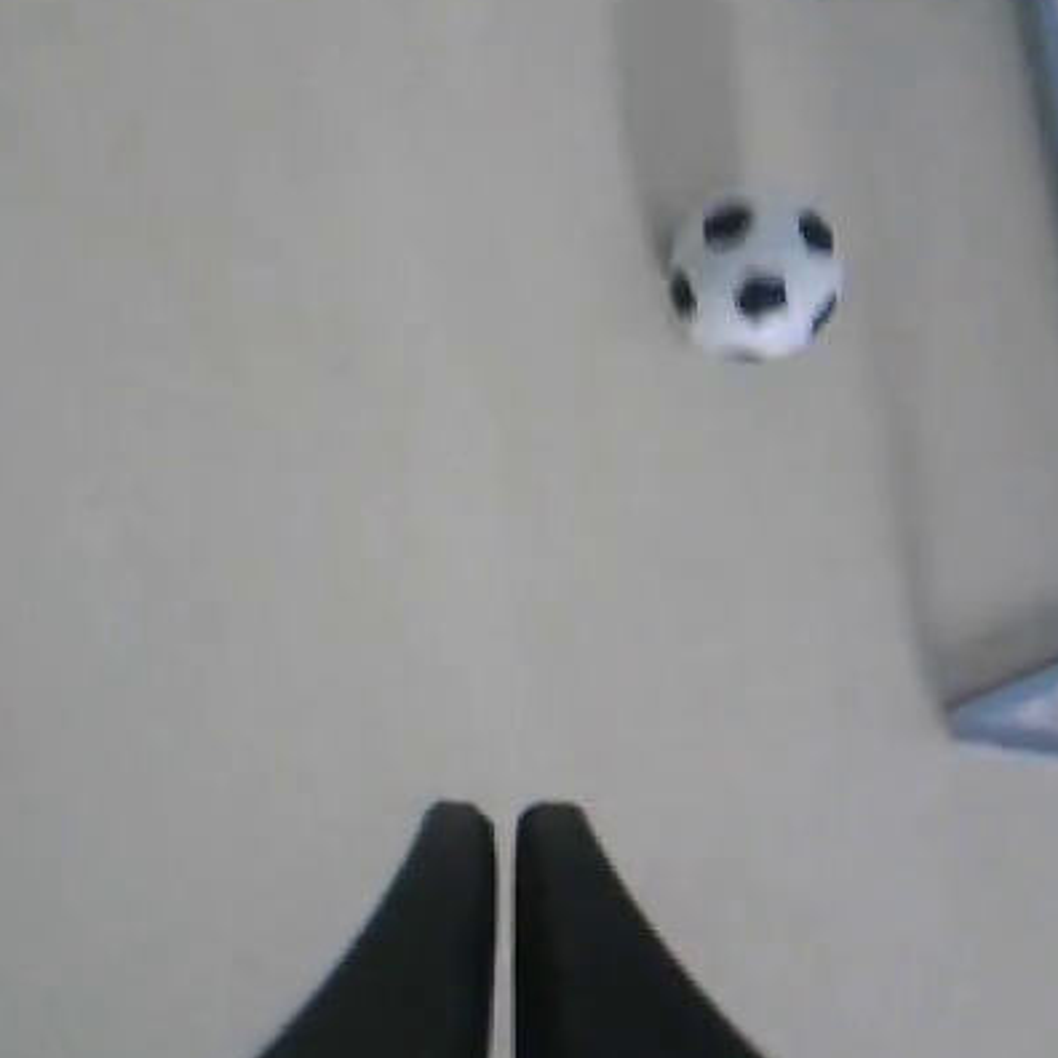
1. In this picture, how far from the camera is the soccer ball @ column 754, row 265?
Around 11.2 in.
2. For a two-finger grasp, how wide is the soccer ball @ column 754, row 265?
Probably around 1.5 in.
